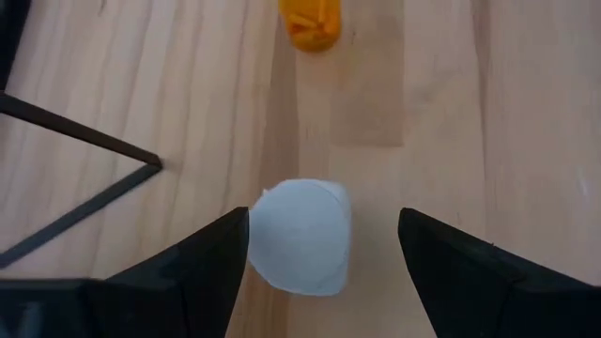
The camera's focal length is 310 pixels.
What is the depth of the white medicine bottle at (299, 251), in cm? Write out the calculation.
Physical span ≈ 4.1 cm
Endpoints: (298, 293), (301, 179)
Apparent span = √((301 - 298)² + (293 - 179)²) = 114 px
Depth = focal length × physical span / apparent span = 310 × 4.1 / 114 = 11.1 cm
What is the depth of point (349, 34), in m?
0.216
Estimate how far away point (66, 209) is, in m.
0.229
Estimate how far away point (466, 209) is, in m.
0.178
